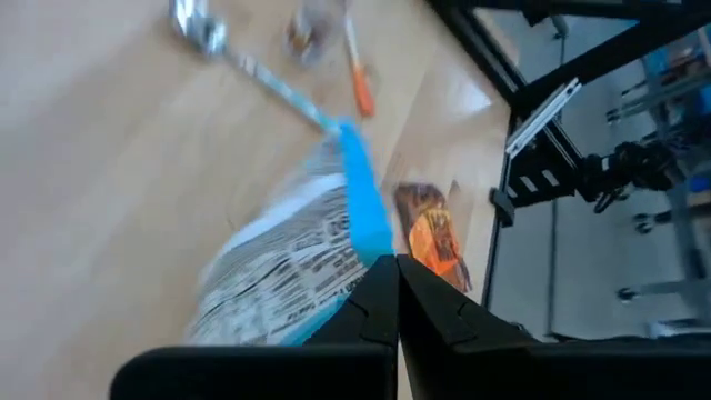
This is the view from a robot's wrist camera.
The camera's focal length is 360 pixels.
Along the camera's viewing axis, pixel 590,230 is 296.9cm out.
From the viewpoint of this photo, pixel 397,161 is 39.3cm away.
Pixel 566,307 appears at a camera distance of 233.3cm.
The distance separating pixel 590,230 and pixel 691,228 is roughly 107.3cm.
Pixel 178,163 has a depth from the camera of 24.8cm.
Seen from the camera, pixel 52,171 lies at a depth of 20.4cm.
